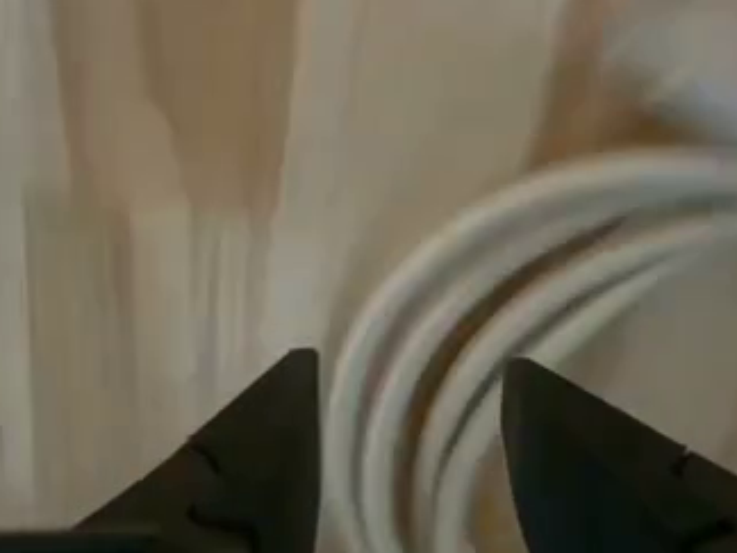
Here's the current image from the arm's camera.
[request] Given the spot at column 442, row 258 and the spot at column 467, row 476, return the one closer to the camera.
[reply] The spot at column 442, row 258.
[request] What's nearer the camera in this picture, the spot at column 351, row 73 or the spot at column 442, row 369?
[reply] The spot at column 351, row 73.
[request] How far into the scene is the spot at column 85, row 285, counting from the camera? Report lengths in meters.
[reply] 0.143 m.
